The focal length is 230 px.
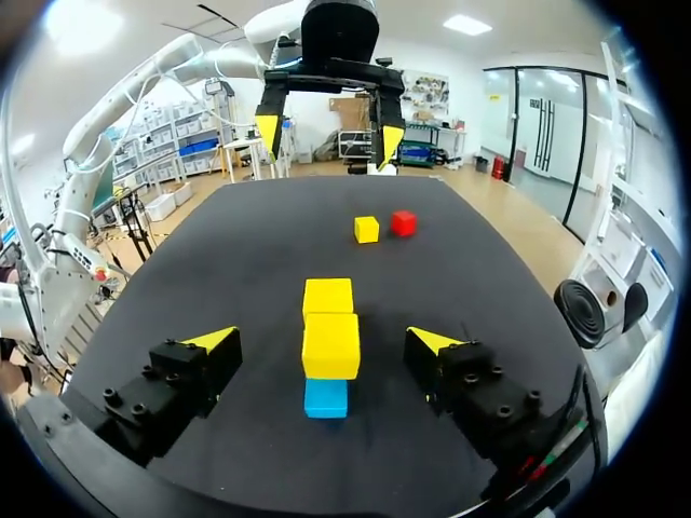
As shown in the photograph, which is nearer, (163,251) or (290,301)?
(290,301)

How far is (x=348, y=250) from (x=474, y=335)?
209 mm

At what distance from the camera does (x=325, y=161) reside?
12.740 feet

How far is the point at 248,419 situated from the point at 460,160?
4.784 m

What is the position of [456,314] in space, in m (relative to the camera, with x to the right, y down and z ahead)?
(0.142, 0.072, 0.224)

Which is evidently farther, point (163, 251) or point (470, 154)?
point (470, 154)

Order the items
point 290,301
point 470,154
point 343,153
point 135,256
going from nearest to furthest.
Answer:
1. point 290,301
2. point 135,256
3. point 343,153
4. point 470,154

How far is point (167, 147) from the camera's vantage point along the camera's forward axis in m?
3.499

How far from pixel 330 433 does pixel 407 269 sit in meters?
0.223

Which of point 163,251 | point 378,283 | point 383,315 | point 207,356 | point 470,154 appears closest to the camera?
point 207,356

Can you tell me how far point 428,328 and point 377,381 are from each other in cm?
8.1

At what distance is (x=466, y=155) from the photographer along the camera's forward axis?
397.7 cm

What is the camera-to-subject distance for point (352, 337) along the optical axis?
11.5 centimetres

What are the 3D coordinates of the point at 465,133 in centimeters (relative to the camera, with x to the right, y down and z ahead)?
(280.8, -245.2, 367.3)

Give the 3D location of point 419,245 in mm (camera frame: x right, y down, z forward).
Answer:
(138, -9, 338)

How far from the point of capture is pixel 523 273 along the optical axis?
266mm

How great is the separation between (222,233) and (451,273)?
38.8cm

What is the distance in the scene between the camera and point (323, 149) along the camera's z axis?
3.803 m

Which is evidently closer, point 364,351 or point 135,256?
point 364,351

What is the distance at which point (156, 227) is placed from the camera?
2.168 metres

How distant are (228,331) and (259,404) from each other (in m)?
0.111

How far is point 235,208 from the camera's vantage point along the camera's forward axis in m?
0.479

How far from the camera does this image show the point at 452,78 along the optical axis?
3055mm
